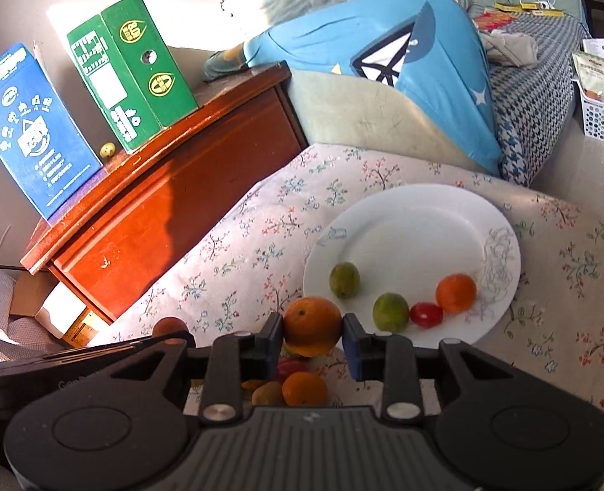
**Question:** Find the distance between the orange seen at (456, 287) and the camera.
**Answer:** ~21.3 centimeters

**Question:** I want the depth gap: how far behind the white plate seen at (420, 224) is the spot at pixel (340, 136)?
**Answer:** ~16.7 centimeters

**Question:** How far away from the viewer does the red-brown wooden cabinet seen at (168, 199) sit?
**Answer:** ~42.1 centimeters

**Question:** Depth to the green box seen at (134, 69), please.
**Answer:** ~30.6 centimeters

